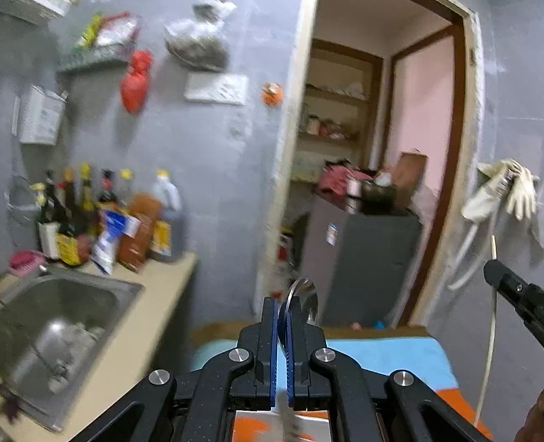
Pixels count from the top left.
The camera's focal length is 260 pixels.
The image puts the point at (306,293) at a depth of 12.2 centimetres.
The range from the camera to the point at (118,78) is 61.0 centimetres.
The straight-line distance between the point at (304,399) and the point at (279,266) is 174.4 centimetres.
